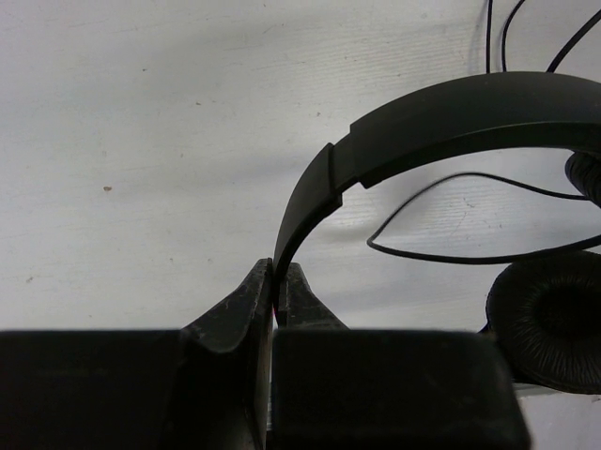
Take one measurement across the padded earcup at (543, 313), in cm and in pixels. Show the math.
Actual size ≈ 5.8 cm
Edge pixels: (543, 259), (543, 383)
Size in the image = 383 - 259 = 124 px
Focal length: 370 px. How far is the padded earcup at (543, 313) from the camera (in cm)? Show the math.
Depth = focal length * actual size / size in the image = 370 * 5.8 / 124 = 17.3 cm
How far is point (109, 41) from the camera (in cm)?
27.8
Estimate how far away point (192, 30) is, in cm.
27.5
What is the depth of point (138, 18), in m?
0.27
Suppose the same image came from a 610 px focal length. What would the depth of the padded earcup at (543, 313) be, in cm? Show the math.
Depth = focal length * actual size / size in the image = 610 * 5.8 / 124 = 28.5 cm
